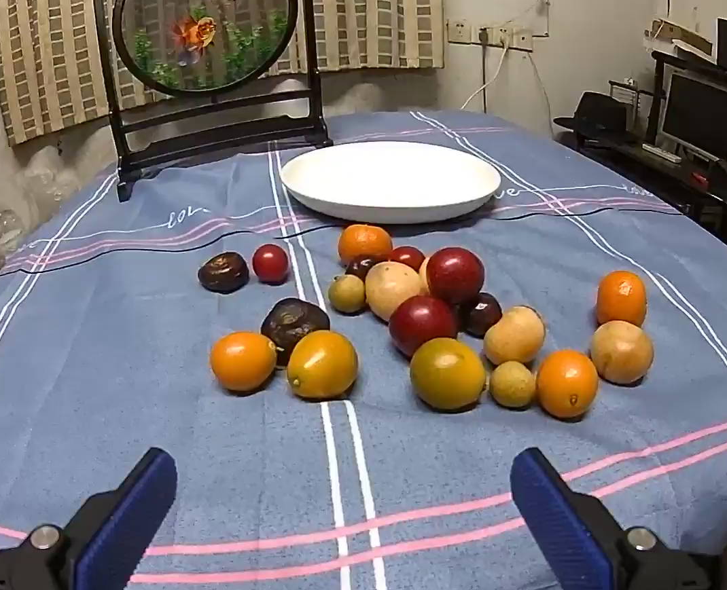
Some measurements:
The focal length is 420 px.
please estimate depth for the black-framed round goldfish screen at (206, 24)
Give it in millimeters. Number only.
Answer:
540
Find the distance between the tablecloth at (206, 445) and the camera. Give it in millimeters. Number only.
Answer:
201
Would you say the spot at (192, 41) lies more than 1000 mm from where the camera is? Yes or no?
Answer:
No
